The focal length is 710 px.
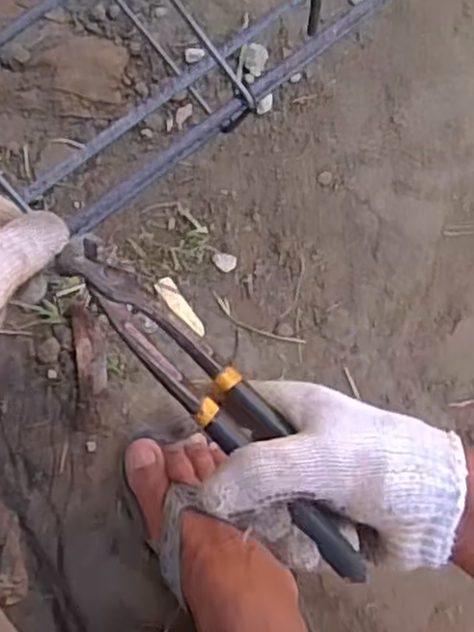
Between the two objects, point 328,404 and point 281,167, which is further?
point 281,167

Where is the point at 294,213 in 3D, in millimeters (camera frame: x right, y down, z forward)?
(50, -89, 615)

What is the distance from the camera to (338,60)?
24.50 inches

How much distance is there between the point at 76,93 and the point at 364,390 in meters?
0.35

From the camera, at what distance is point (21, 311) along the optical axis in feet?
1.91

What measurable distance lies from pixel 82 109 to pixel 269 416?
337mm

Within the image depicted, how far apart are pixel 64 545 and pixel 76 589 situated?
0.04m

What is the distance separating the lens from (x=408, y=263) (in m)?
0.62

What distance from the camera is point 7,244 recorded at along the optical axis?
0.35 meters

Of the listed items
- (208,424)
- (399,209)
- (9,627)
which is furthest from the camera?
(399,209)

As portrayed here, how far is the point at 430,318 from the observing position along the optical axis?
0.63 m

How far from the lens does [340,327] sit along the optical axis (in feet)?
2.02

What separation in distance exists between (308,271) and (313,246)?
0.073 ft

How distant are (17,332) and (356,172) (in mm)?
320

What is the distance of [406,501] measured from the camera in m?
0.35

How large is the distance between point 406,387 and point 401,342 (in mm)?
39

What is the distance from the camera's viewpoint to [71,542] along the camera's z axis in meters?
0.59

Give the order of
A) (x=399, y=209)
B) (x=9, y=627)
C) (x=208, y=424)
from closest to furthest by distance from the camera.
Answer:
1. (x=208, y=424)
2. (x=9, y=627)
3. (x=399, y=209)

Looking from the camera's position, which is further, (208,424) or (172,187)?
(172,187)

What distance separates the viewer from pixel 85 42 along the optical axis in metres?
0.58

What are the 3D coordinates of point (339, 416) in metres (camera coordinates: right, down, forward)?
(0.051, 0.050, 0.366)

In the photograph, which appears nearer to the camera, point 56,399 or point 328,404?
point 328,404

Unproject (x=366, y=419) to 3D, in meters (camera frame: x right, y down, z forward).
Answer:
(0.065, 0.052, 0.367)
